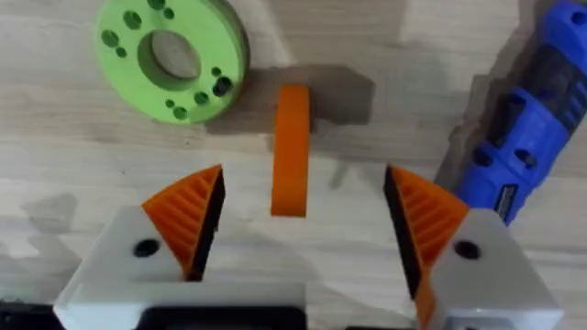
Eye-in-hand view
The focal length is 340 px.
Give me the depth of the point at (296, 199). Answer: Estimated at 18.0 cm.
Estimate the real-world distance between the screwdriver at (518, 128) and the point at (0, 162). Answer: About 39.0 cm.
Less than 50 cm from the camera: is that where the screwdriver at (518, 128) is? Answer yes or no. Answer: yes
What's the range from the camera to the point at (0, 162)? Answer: That's 27.7 cm.
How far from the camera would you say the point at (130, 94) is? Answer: Depth: 21.7 cm.
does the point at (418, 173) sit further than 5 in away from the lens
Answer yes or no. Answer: yes
